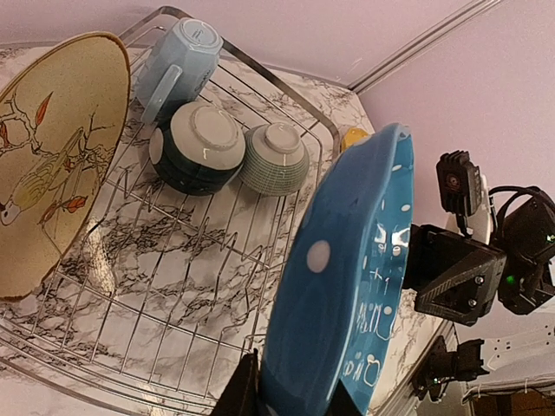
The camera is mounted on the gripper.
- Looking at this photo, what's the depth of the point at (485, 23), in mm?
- Around 517 millimetres.
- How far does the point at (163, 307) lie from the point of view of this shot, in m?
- It's about 0.287 metres away.
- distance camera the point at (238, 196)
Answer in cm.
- Depth: 37.8 centimetres.
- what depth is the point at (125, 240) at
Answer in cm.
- Depth: 28.5 centimetres.
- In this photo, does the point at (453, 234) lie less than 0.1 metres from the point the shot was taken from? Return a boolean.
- false
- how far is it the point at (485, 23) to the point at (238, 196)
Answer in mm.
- They're about 755 millimetres apart.
